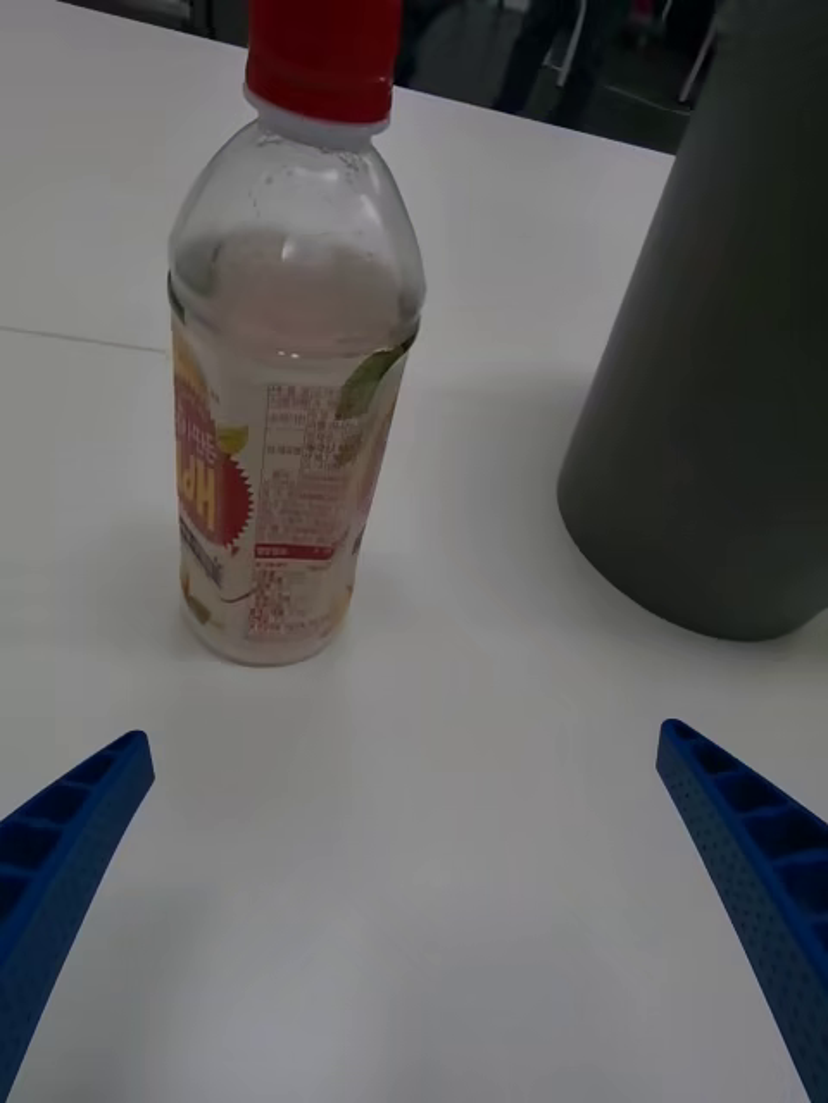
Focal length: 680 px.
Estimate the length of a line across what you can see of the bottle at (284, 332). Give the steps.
True span ~ 6.3 cm
Opposite edges: (173, 332), (416, 332)
Span in pixels = 416 - 173 = 243 px
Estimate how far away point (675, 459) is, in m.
0.277
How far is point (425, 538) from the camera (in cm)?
33.0
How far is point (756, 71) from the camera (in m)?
0.209
